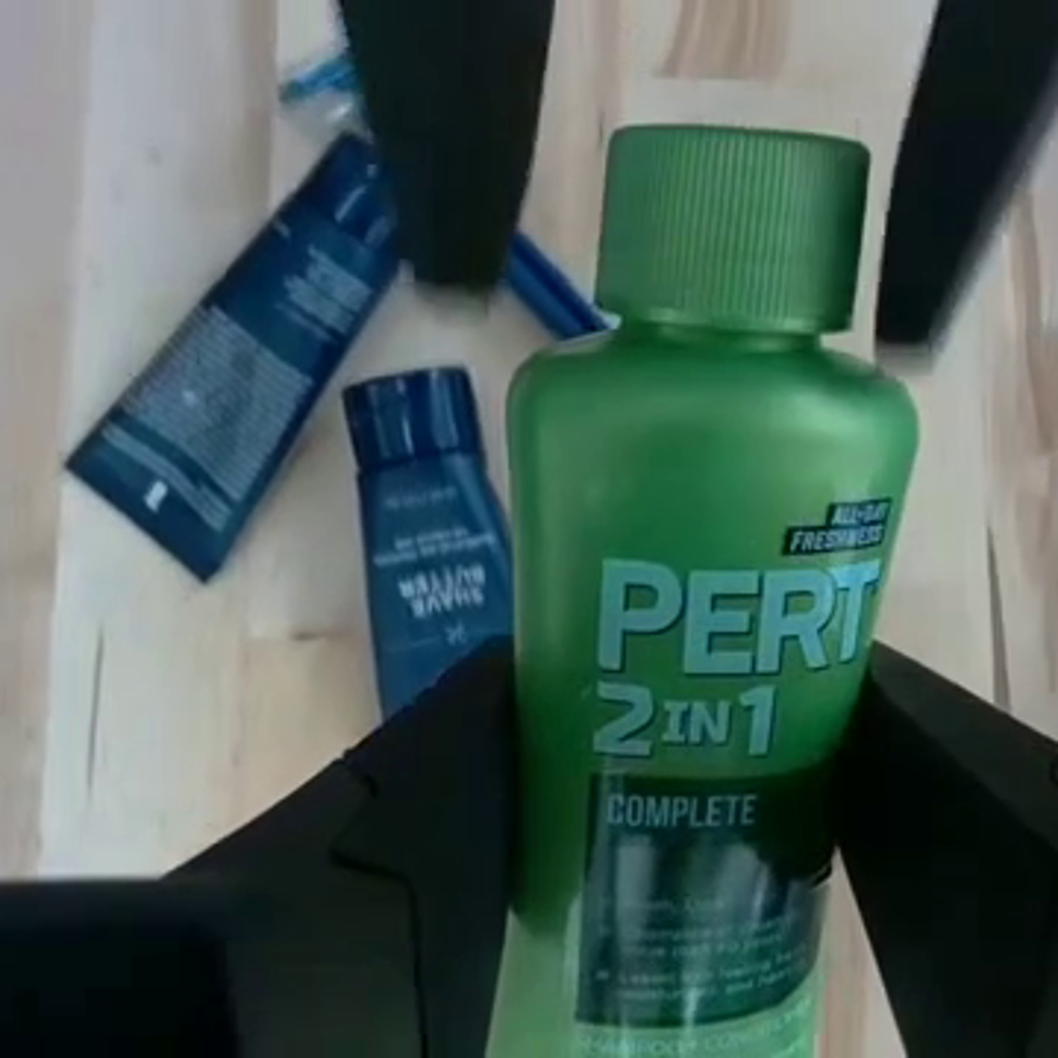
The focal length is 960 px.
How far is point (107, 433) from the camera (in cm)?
22.1
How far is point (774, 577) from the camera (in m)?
0.081
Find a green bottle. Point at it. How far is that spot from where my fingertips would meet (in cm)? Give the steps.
Where the fingertips would meet: pixel (691, 687), depth ≈ 10.9 cm
Green bottle: pixel (706, 562), depth ≈ 8.1 cm
Forward = object depth - fingertip depth = 8.1 - 10.9 = -2.8 cm
Right of the fingertips ≈ -0.1 cm
Down from the fingertips ≈ -1.5 cm
Total distance = √(forward² + right² + down²) = √((-2.8)² + (-0.1)² + (-1.5)²) = 3.2 cm
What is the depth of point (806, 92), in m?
0.242
